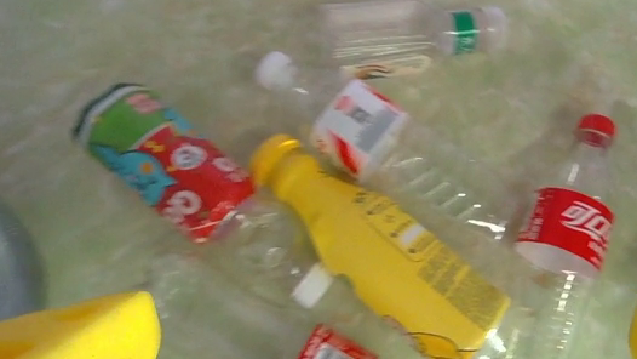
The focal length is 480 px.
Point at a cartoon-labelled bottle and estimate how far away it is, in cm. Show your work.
Position in the image: (164, 163)
Edges: (93, 100), (229, 215)
Size in the image = √((229 − 93)² + (215 − 100)²) = 178 px
True size ≈ 12.2 cm
Depth = focal length × true size ÷ size in the image = 480 × 12.2 ÷ 178 = 32.9 cm
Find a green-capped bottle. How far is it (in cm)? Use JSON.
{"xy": [412, 29], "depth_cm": 39.8}
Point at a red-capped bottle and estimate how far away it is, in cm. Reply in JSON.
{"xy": [563, 229], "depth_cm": 33.8}
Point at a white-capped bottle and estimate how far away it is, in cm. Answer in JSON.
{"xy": [363, 132], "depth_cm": 34.8}
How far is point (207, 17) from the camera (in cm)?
44.1
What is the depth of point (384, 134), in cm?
34.9
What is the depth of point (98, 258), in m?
0.353
